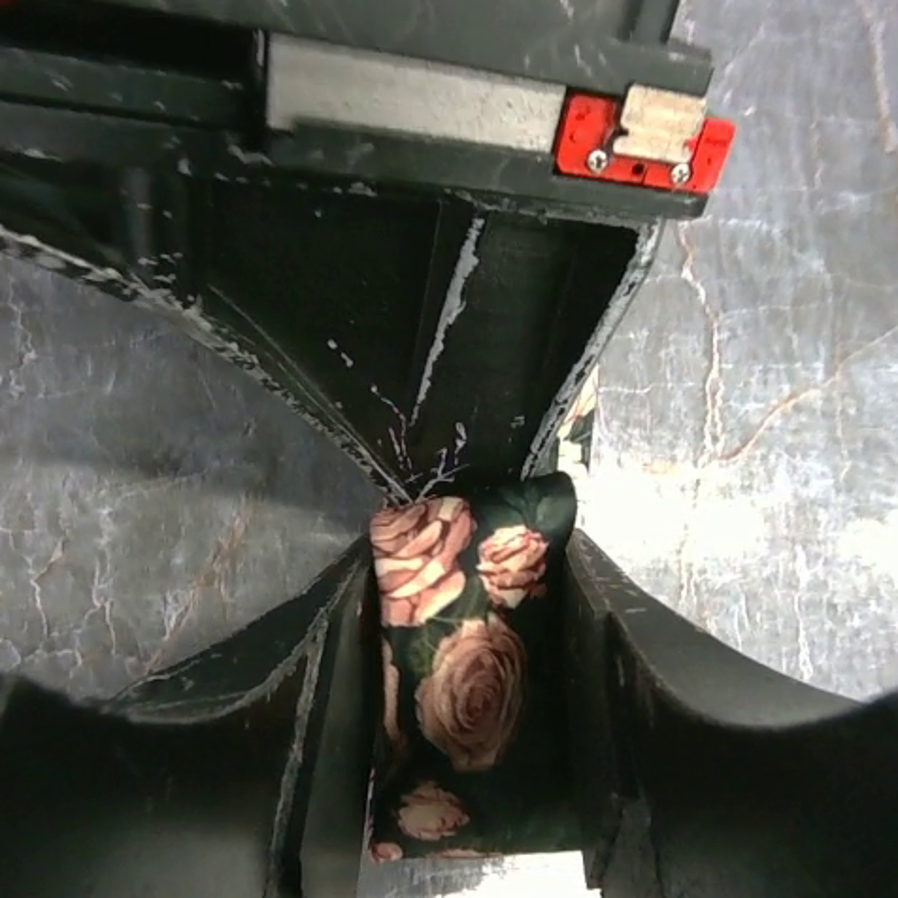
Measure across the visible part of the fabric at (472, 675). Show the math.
True size ≈ 5.7 cm
Opposite edges: (470, 496), (474, 854)
Size in pixels = √((474 - 470)² + (854 - 496)²) = 358 px
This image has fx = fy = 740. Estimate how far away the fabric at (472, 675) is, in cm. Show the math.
Distance = focal length · true size / size in pixels = 740 · 5.7 / 358 = 11.8 cm
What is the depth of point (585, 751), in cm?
10.3
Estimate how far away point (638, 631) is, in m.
0.093
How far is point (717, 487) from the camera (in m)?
0.176
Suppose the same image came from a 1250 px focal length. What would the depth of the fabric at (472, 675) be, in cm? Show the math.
Distance = focal length · true size / size in pixels = 1250 · 5.7 / 358 = 19.9 cm
